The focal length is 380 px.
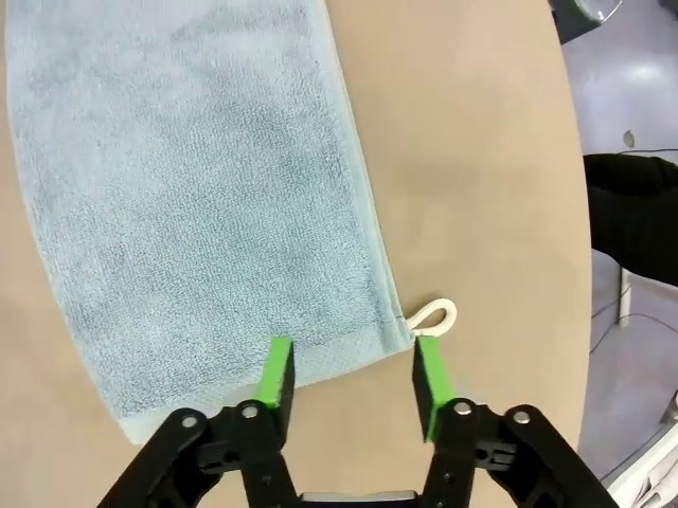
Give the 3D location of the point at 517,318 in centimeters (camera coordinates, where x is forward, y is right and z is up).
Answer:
(22.3, 11.2, -3.6)

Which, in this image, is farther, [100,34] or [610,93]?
[610,93]

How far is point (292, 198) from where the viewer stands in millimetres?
178

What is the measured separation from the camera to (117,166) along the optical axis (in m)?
0.16

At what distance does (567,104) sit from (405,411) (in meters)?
0.22

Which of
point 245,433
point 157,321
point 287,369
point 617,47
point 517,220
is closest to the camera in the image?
point 245,433

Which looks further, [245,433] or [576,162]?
[576,162]

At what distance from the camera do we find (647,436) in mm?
1803

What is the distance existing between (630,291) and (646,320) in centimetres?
27.7

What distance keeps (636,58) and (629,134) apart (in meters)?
0.38

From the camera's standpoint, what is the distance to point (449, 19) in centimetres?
17.2

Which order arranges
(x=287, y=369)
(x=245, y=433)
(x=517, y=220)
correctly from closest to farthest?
(x=245, y=433), (x=287, y=369), (x=517, y=220)

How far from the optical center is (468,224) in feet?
0.66

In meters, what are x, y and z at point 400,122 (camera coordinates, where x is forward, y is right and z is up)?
(0.180, 0.030, 0.069)

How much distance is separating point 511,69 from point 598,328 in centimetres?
164.0

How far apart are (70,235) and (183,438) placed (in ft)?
0.43

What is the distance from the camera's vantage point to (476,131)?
19.0 centimetres

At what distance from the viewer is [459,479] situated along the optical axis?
0.07m

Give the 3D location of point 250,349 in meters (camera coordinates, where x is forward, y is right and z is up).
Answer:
(0.190, -0.046, -0.046)

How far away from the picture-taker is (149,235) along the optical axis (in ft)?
0.55

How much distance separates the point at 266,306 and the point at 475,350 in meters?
0.13

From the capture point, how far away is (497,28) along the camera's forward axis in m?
0.18

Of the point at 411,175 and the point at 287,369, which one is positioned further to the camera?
the point at 411,175
